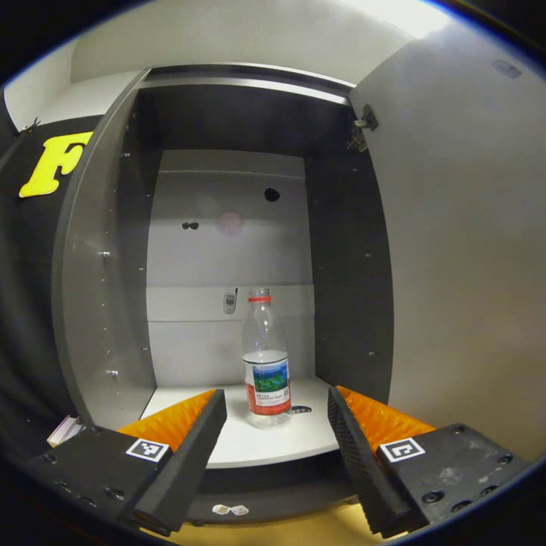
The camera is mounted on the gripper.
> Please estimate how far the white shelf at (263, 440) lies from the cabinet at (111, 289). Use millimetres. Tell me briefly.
The distance separating the white shelf at (263, 440) and the cabinet at (111, 289) is roughly 297 mm.
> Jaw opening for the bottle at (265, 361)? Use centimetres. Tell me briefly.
The bottle at (265, 361) measures 5.8 cm across.
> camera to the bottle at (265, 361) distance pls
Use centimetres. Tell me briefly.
The range from the camera to the bottle at (265, 361) is 28.9 cm.
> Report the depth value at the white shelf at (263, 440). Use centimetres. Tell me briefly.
From the lens, the white shelf at (263, 440) is about 25.2 cm away.
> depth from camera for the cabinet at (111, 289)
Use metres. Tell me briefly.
Relative to the camera, the cabinet at (111, 289) sits at a depth of 0.259 m.
